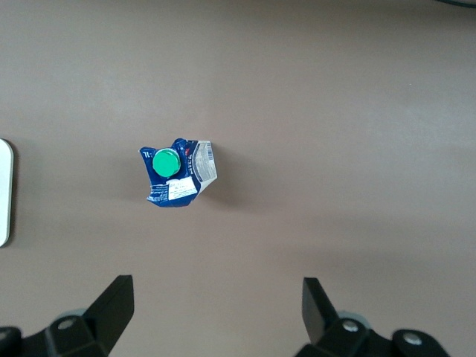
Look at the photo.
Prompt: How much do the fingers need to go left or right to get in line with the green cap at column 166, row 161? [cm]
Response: Best guess: 7.4 cm left.

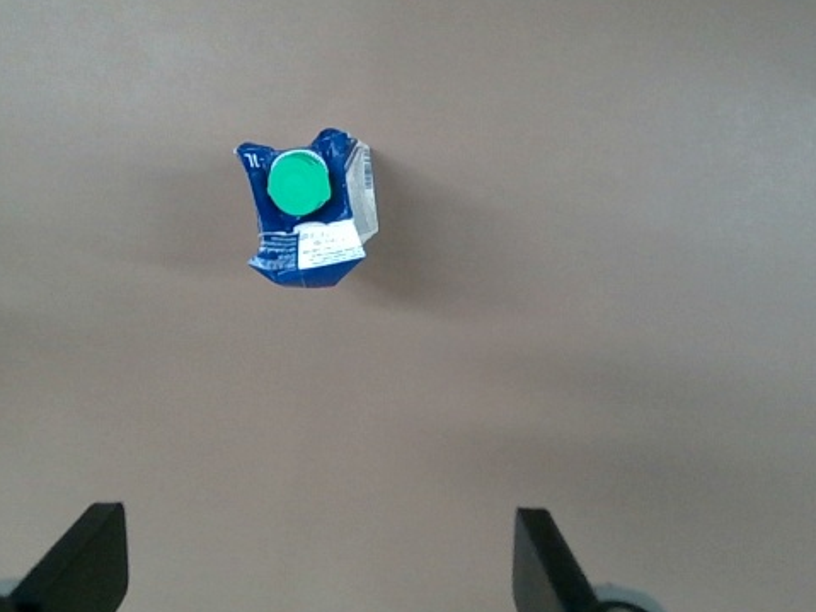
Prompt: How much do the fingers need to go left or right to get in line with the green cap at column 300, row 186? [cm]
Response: Best guess: 2.3 cm left.

